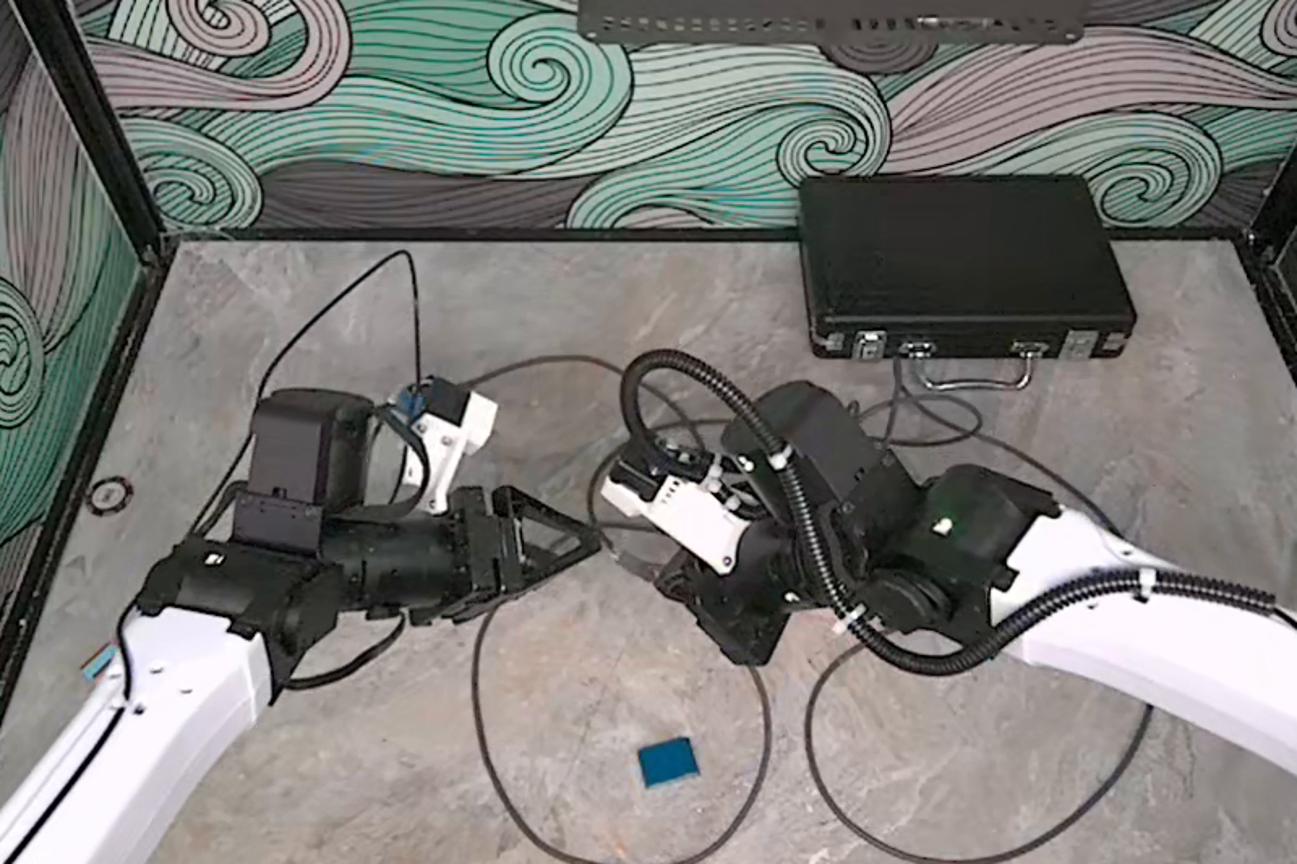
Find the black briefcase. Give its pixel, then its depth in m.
(863, 240), 1.225 m
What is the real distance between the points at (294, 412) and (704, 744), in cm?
44.3
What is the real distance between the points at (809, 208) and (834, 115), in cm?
9.5
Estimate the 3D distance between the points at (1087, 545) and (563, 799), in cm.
48.4
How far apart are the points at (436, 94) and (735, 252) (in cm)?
34.2
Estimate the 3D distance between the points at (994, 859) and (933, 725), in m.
0.102
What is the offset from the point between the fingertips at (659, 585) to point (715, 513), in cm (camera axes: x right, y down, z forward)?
3.3, -6.4, -9.7
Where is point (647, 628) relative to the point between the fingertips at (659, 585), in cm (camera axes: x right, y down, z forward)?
-0.9, 7.1, 17.0
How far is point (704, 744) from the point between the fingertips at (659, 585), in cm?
18.5
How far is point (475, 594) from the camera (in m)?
0.675
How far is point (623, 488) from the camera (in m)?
0.699
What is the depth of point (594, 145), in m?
1.192
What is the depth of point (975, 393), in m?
1.110
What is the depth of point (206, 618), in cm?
56.0
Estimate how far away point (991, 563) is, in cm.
54.6
